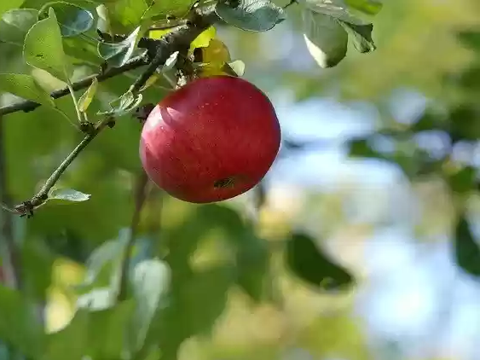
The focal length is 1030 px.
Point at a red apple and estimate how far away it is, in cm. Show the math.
Position in the image: (210, 139)
Edges: (145, 168), (274, 112)
Apparent size = sqrt((274 - 145)^2 + (168 - 112)^2) = 141 px
Actual size: about 7.2 cm
Distance = focal length * actual size / apparent size = 1030 * 7.2 / 141 = 52.6 cm
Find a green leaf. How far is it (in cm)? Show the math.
Position in the image: (147, 294)
Edges: (137, 350), (154, 259)
Apparent size = sqrt((154 - 137)^2 + (350 - 259)^2) = 93 px
Actual size: about 6.2 cm
Distance = focal length * actual size / apparent size = 1030 * 6.2 / 93 = 68.7 cm
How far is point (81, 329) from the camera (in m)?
0.670
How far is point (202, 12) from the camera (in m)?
0.527
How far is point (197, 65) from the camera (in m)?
0.549
